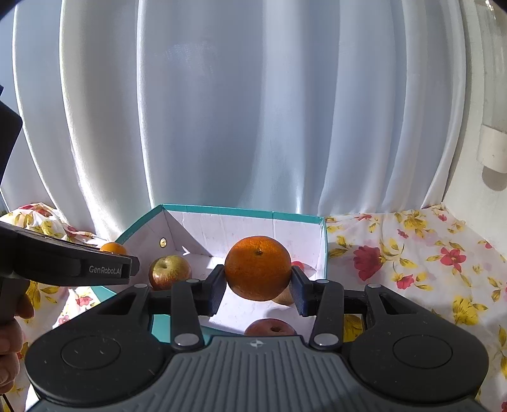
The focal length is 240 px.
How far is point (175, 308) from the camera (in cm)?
7.2
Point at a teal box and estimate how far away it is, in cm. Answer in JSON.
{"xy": [199, 234], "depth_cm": 41.5}
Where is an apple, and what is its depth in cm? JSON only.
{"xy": [166, 271], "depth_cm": 32.8}
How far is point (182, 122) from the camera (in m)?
0.37
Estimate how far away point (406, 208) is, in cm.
52.4
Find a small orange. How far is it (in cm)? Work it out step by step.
Pixel: (257, 268)
Opposite edges: (224, 268), (291, 268)
Apparent size = 291 - 224 = 67 px
Real size ≈ 3.7 cm
Depth = focal length * real size / apparent size = 240 * 3.7 / 67 = 13.3 cm
